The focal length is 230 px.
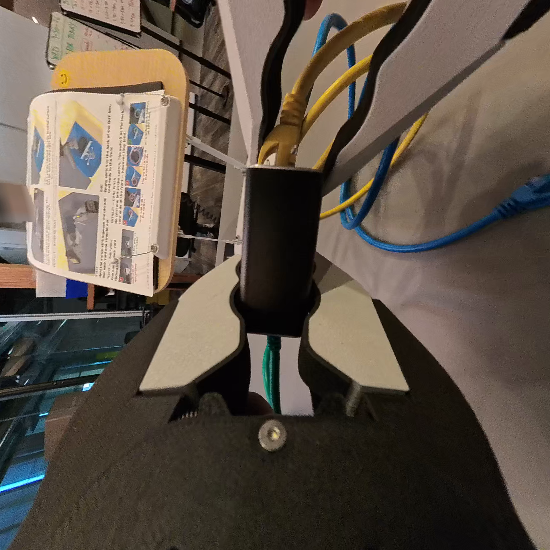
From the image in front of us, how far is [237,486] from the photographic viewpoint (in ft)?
0.138

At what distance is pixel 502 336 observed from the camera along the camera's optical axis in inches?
5.82

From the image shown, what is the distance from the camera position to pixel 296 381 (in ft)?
1.058

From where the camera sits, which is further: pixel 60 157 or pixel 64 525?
pixel 60 157

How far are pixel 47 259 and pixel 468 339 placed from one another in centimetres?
57.6

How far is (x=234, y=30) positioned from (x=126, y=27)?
5.729 ft

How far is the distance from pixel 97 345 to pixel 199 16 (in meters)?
5.079

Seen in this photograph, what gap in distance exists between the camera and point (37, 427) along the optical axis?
433.5 cm

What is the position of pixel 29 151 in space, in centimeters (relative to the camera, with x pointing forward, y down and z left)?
(41.6, -22.2, 44.2)

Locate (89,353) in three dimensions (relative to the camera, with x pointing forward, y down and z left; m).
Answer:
(4.317, 1.460, 3.470)

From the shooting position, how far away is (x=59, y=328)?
4.027 m

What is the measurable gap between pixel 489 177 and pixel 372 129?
0.145 metres

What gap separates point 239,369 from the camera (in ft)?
0.237

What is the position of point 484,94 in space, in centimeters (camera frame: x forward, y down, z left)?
(16.1, -12.6, -14.6)

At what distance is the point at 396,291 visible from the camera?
0.208 metres

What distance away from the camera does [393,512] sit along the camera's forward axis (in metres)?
0.039

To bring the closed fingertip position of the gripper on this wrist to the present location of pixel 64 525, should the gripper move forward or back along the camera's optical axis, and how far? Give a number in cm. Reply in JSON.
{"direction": "back", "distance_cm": 10.5}

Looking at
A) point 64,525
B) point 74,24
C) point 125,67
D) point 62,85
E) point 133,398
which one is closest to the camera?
point 64,525

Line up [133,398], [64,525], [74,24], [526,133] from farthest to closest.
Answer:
[74,24]
[526,133]
[133,398]
[64,525]

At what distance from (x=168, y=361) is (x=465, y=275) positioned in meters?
0.196

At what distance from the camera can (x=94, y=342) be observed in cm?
428.6

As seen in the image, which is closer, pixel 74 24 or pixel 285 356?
pixel 285 356

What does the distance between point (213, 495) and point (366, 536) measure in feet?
0.086

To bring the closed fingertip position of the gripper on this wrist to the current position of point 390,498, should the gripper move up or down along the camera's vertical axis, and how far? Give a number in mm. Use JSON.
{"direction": "down", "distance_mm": 50}

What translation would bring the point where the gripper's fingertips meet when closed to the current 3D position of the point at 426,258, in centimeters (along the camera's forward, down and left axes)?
(4.6, -0.3, -12.3)

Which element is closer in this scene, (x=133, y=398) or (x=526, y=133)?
(x=133, y=398)

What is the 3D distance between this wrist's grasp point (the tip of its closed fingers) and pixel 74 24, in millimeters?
1690
